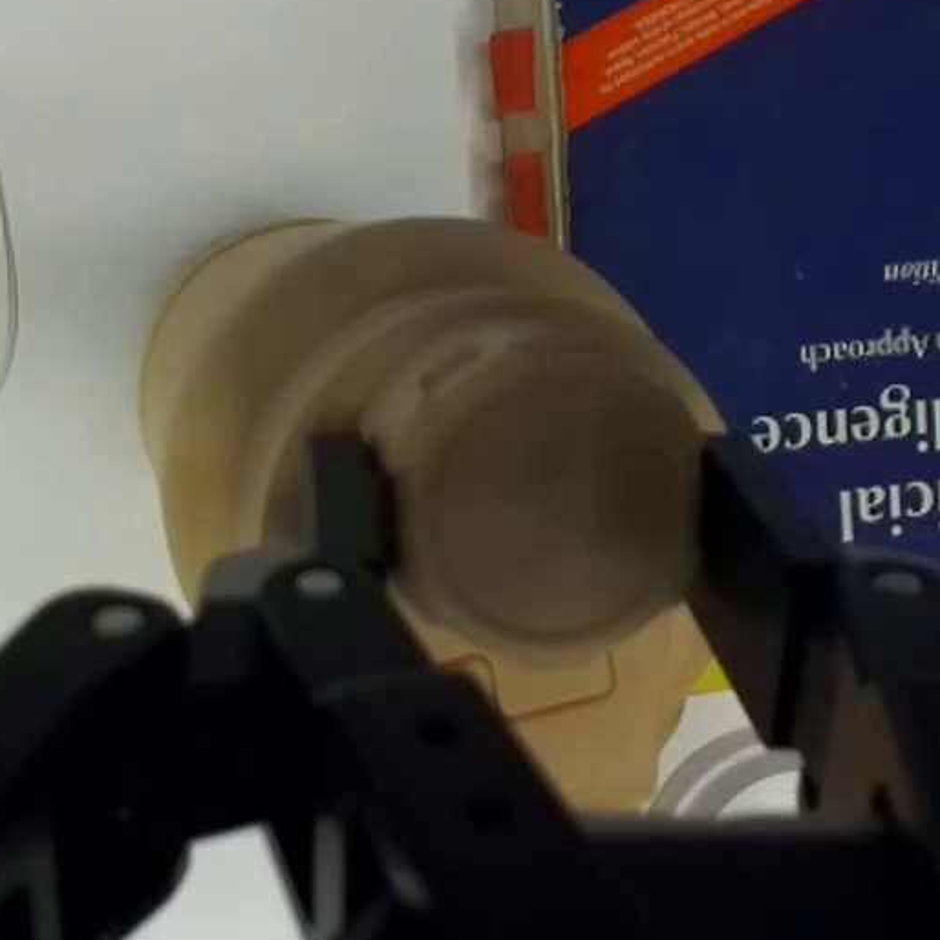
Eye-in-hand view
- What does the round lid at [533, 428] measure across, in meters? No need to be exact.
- 0.04 meters
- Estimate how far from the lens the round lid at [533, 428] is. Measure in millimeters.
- 159 millimeters
